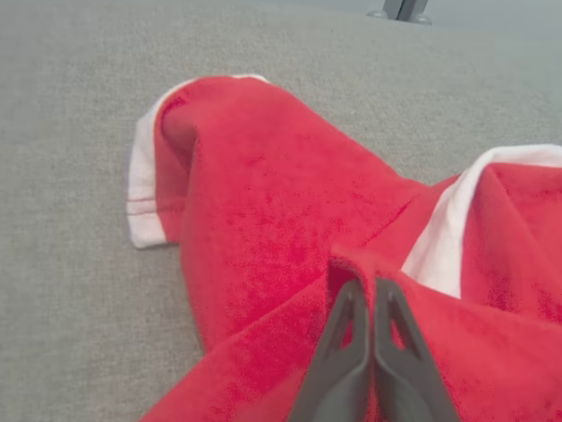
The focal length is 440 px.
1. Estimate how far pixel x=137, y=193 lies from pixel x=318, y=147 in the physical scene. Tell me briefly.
I get 6.9 centimetres.
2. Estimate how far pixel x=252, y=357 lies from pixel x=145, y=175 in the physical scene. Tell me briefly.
I get 8.3 centimetres.
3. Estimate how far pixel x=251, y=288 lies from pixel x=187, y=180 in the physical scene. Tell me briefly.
I get 4.9 centimetres.
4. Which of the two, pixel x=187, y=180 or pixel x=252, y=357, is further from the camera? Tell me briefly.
Probably pixel x=187, y=180.
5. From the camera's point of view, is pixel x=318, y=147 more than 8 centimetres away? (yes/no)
Yes
